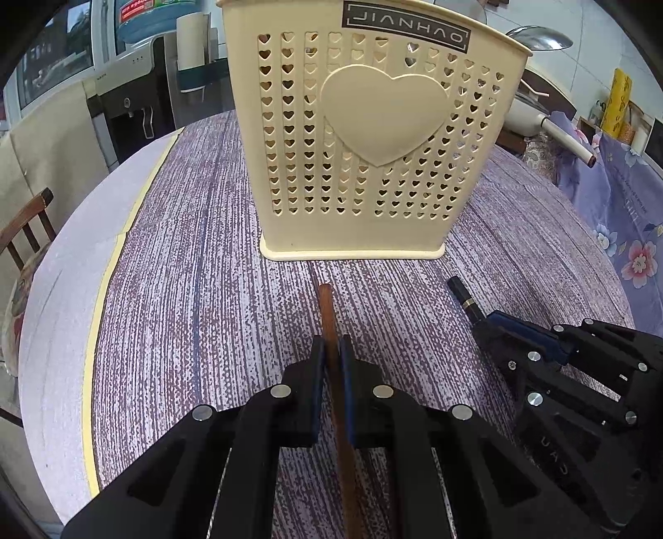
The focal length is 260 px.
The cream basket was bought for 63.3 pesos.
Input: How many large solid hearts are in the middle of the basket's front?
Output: There is one large solid heart.
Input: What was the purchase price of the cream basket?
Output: 63.3 pesos
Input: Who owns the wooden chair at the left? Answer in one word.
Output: Unknown
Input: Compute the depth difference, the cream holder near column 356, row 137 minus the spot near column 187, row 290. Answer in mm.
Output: about -45 mm
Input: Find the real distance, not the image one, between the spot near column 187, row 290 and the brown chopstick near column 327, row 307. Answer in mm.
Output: about 93 mm
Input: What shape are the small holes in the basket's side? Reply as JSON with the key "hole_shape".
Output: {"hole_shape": "heart"}
